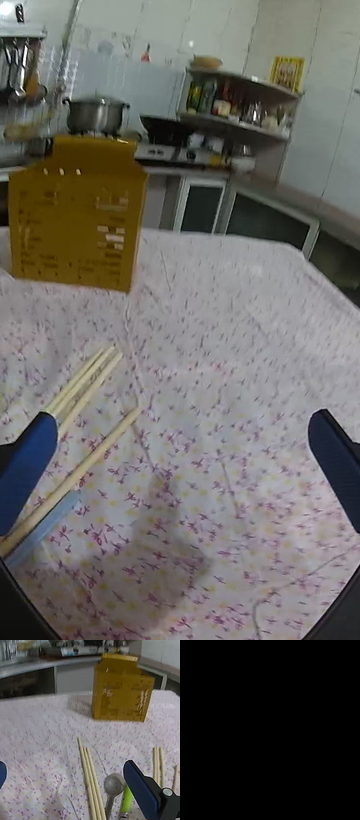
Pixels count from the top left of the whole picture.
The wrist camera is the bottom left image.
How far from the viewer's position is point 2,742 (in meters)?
0.274

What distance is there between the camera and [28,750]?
0.887 feet

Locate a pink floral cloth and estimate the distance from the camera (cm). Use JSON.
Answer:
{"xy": [18, 748], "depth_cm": 27.0}

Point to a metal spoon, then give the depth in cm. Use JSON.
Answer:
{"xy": [113, 786], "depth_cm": 22.8}

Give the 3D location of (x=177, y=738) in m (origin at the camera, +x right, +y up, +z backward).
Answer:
(0.249, -0.025, -0.348)

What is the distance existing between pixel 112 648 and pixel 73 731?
4.706 ft

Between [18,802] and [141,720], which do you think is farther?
[141,720]

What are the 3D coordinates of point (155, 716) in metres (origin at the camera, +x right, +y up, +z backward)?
(0.216, 0.042, -0.430)

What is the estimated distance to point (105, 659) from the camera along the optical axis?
354 mm

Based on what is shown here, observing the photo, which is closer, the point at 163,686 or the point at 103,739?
the point at 103,739

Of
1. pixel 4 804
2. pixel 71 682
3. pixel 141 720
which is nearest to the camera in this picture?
pixel 4 804

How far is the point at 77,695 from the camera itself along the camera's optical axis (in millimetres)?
495

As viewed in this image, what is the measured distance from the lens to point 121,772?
25.4cm

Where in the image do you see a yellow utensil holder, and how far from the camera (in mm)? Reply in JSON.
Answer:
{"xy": [121, 691], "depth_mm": 339}

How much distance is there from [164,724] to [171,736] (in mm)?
56

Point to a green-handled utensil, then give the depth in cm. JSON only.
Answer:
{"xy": [127, 798], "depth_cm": 20.5}

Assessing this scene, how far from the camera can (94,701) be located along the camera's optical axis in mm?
372

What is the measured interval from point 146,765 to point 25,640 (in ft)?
4.892

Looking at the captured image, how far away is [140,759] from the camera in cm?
28.3

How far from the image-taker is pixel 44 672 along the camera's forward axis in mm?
1061

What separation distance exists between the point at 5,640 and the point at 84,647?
2.402 feet
